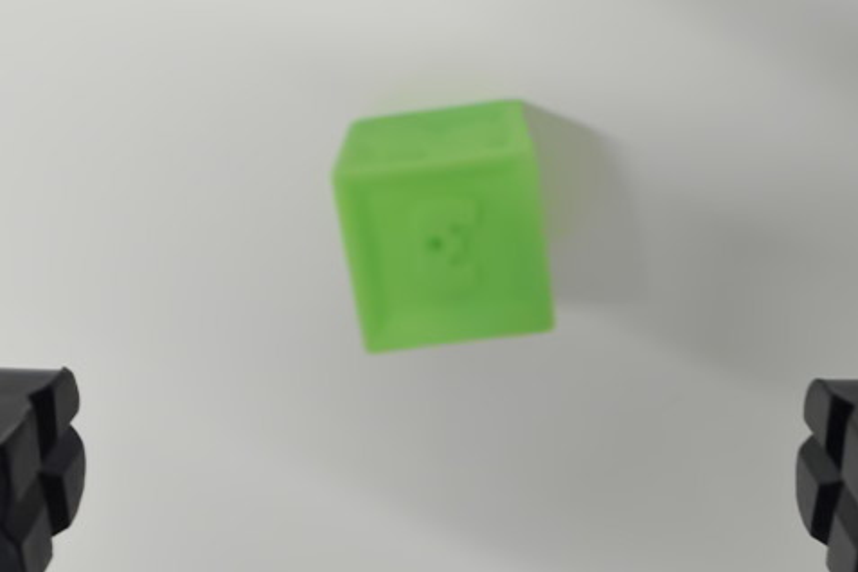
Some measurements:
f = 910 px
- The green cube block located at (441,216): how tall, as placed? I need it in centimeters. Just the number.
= 5
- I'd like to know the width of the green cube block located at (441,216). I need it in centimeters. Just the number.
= 5
